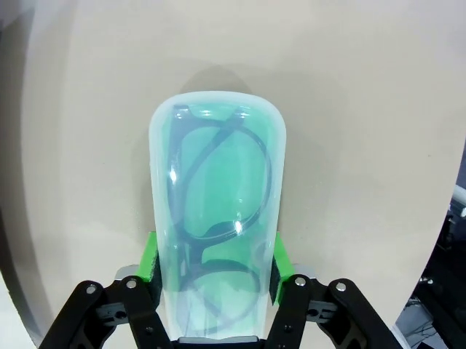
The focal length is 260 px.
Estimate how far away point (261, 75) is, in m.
0.128
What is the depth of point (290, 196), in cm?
14.9
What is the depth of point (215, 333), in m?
0.125
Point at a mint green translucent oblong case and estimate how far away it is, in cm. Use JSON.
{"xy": [217, 142], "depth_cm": 10.5}
